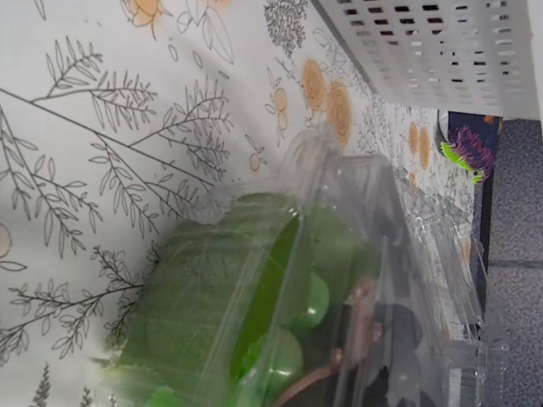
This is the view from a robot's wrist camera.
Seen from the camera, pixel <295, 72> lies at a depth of 279 mm.
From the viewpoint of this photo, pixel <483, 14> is 258 mm away.
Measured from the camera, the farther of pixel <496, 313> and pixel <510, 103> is pixel <496, 313>.
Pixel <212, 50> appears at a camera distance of 211 mm.
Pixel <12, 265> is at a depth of 120 mm.
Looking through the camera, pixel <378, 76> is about 352 mm away.
